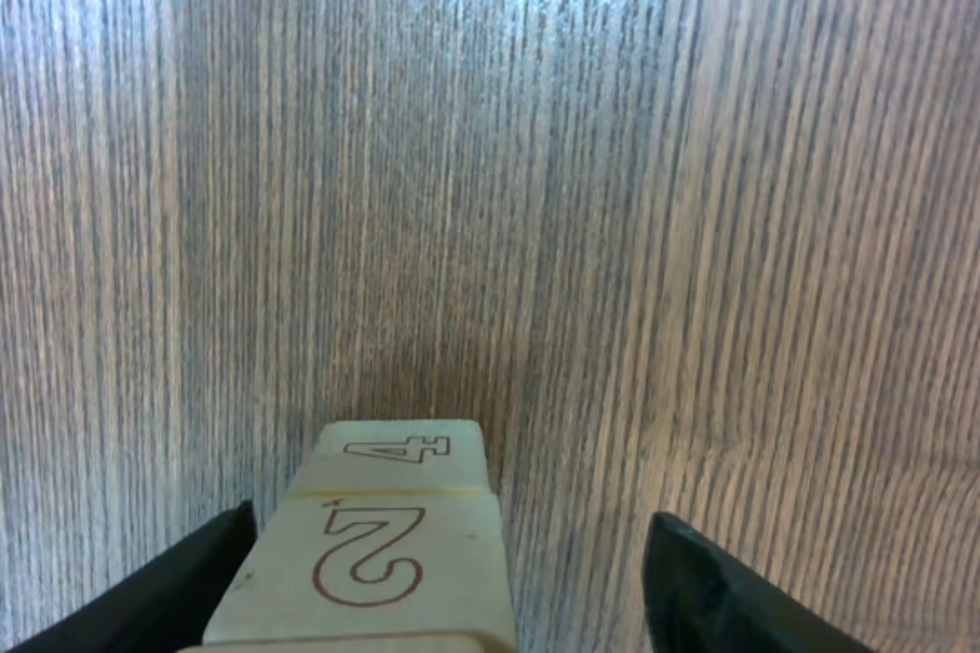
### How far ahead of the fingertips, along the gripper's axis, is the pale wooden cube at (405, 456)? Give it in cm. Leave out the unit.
0.6

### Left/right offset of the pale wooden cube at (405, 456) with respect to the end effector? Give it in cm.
left 0.7

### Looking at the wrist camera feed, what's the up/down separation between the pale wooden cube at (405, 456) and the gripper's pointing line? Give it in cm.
up 1.3

